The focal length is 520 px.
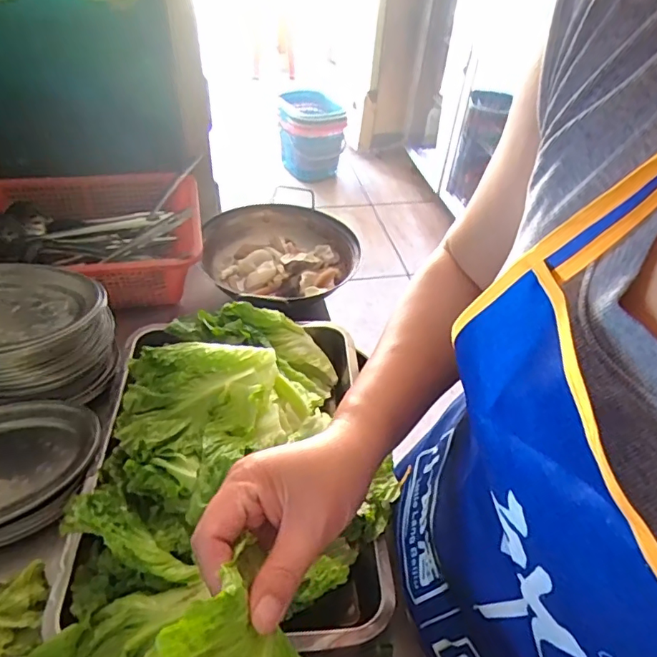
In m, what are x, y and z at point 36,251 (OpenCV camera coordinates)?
(-0.460, -0.121, 0.814)

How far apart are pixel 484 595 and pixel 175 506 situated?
27.1cm

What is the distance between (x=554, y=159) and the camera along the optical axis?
0.26 m

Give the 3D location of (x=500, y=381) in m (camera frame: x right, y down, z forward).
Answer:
(0.083, 0.025, 0.250)

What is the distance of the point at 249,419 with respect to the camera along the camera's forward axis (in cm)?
50.1

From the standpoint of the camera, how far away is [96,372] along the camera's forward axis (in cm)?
63.6

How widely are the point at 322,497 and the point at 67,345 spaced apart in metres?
0.40

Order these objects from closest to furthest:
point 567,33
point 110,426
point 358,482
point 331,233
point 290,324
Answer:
point 567,33, point 358,482, point 110,426, point 290,324, point 331,233

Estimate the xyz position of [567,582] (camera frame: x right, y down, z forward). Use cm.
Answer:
(9.4, 10.0, 20.3)

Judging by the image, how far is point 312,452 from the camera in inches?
12.52

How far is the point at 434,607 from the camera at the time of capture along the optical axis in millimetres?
382

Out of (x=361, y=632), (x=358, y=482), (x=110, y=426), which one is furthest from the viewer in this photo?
(x=110, y=426)

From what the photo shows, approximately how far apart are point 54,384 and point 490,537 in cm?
50.6

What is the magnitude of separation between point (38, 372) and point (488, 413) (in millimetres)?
505

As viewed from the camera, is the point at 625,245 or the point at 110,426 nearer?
the point at 625,245

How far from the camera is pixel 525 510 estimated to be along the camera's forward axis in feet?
0.73

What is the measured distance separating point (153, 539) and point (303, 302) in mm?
385

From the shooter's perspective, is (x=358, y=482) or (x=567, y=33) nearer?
(x=567, y=33)

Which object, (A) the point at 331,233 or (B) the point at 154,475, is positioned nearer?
(B) the point at 154,475

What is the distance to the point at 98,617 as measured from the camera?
412 mm

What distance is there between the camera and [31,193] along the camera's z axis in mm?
828

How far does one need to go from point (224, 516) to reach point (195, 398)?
0.843 ft

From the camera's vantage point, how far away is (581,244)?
0.22 metres
